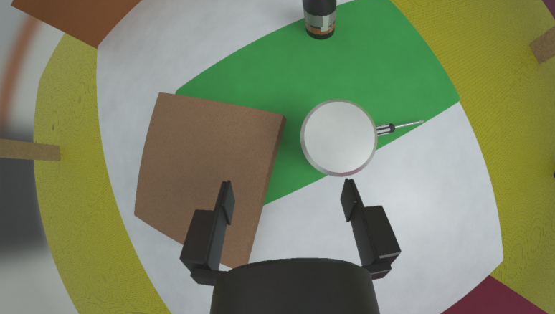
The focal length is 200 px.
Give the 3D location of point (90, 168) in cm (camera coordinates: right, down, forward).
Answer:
(-166.2, 10.6, 127.5)

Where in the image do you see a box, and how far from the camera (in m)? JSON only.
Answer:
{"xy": [199, 164], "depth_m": 0.293}

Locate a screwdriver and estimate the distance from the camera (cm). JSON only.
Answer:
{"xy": [391, 127], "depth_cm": 25.7}

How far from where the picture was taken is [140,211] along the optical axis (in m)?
0.316

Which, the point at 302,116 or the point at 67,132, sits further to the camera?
the point at 67,132

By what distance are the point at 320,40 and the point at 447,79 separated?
9.28 inches

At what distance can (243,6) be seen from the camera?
0.329 meters

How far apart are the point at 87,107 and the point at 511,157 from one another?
11.300ft

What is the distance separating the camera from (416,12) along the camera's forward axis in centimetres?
83.2

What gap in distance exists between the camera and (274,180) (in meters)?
0.299

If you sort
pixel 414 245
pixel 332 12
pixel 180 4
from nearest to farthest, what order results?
pixel 332 12
pixel 414 245
pixel 180 4

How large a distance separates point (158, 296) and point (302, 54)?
1696mm

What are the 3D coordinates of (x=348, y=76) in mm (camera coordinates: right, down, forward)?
(109, -125, 285)

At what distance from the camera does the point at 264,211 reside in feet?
0.988

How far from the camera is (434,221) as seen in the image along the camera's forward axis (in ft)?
0.811

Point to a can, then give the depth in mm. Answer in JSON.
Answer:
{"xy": [338, 138], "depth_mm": 178}

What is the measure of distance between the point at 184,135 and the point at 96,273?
2335 mm

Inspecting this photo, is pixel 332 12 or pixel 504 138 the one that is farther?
pixel 504 138

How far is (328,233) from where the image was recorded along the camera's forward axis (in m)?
0.281

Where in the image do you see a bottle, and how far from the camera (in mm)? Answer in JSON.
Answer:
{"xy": [319, 10], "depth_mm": 224}

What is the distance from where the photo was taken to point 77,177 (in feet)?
4.393
